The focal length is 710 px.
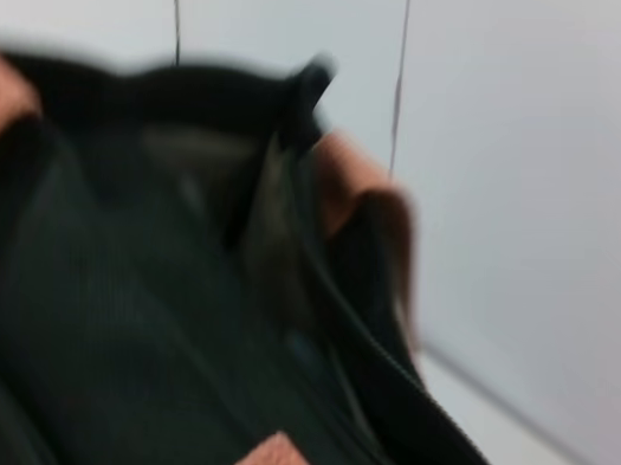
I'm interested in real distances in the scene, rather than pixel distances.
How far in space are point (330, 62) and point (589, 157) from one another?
27.5 cm

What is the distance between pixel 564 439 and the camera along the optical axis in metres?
0.514

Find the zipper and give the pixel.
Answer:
(372,381)

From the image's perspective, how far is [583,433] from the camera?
1.645 feet

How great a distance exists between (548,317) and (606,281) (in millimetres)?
58

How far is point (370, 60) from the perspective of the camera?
603 millimetres

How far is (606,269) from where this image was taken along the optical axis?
0.460 meters

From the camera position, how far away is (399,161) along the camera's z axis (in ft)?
1.975

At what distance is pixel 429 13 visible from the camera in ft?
1.755

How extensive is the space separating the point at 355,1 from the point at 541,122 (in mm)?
210

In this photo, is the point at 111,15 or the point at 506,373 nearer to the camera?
the point at 506,373

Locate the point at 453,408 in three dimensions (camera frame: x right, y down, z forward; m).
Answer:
(0.109, 0.134, 0.550)

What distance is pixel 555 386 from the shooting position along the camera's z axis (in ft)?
1.691

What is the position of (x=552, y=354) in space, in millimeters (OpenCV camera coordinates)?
(171, 86, 510)

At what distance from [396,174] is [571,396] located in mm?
221

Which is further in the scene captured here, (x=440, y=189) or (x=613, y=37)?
(x=440, y=189)

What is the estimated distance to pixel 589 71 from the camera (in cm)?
43.7
